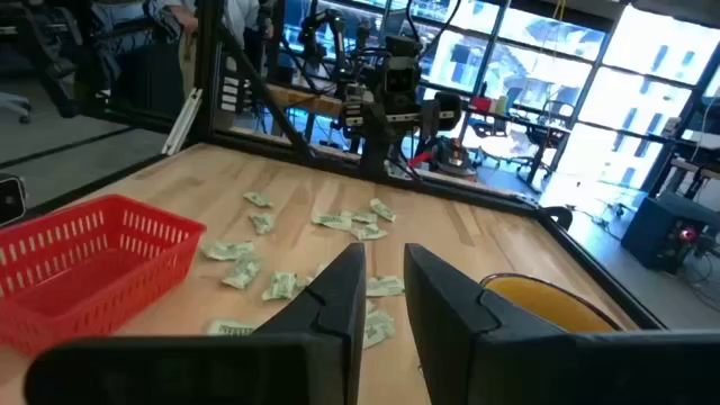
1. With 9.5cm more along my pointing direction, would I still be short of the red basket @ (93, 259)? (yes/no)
yes
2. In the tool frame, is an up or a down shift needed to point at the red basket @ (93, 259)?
down
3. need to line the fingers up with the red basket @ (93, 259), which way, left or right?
left
